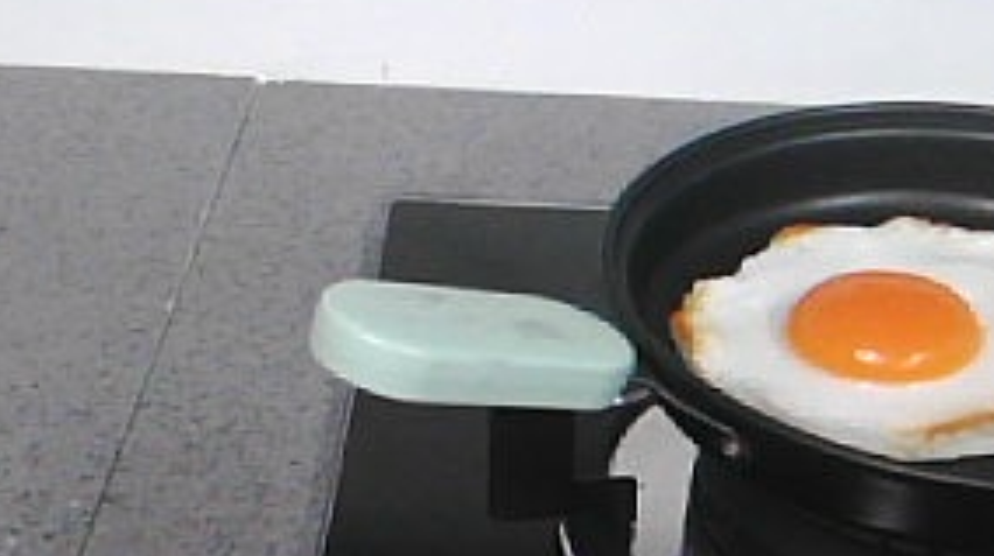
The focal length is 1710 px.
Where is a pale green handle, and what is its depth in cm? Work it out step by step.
Location: (404, 340)
Edge pixels: (312, 333), (636, 362)
Size in pixels = √((636 - 312)² + (362 - 333)²) = 325 px
Physical size ≈ 6.2 cm
Depth = focal length × physical size / size in pixels = 1710 × 6.2 / 325 = 32.6 cm
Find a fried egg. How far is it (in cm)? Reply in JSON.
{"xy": [911, 337], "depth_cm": 37.9}
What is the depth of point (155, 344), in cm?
51.0
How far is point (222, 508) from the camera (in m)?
0.445
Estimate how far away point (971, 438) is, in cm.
35.7
